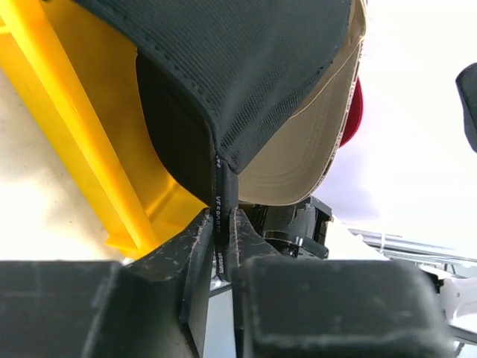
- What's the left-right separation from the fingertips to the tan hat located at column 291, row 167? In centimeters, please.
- Right 5.5 centimetres
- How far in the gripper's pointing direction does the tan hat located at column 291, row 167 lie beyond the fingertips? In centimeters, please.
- Approx. 8.8 centimetres
